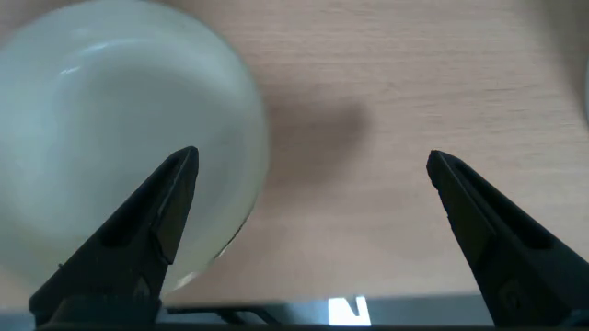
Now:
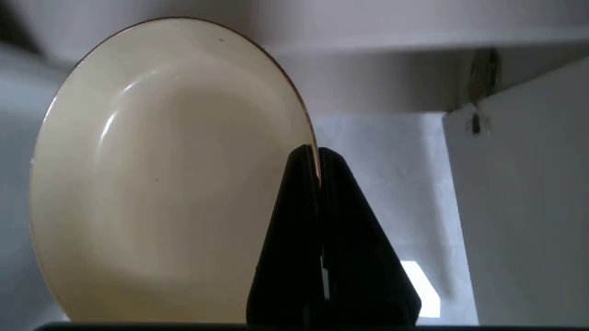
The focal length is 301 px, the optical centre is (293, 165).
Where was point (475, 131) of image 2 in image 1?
hidden
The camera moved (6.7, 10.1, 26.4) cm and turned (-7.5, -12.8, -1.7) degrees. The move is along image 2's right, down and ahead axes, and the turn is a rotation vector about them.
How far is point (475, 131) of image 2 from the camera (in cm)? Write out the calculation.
Match in image 1: hidden, so can't triangulate
Depth by eye ≈ 39.9 cm
